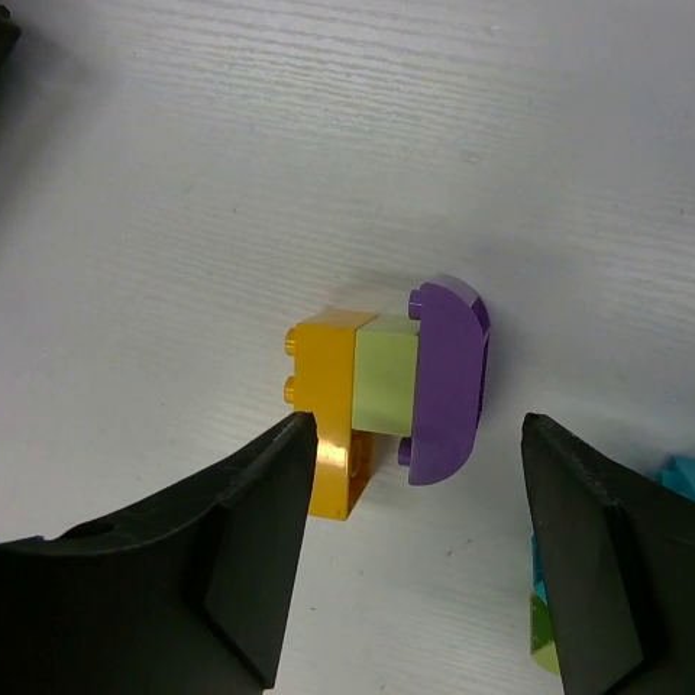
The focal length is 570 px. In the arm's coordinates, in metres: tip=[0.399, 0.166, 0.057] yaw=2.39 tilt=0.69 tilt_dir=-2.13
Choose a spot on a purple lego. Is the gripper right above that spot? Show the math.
Purple lego: pixel (455, 326)
Going straight down, the gripper lands at: (429, 401)
Error right in the picture ≈ 0.008 m
Error up in the picture ≈ 0.022 m
Picture right, in the arm's axes = (cos(yaw), sin(yaw)) = (cos(2.39), sin(2.39)) = (-0.731, 0.683)
Picture up, in the arm's axes = (-sin(yaw), cos(yaw)) = (-0.683, -0.731)
Move = error right × picture right + error up × picture up = 0.008 × (-0.731, 0.683) + 0.022 × (-0.683, -0.731) = (-0.021, -0.011) m
New position = tip + move = (0.399, 0.166) + (-0.021, -0.011) = (0.378, 0.155) m
Length of the move = √((-0.021)² + (-0.011)²) = 0.024 m
Lined up (within 0.02 m)? 0.024 ≥ 0.02, so no
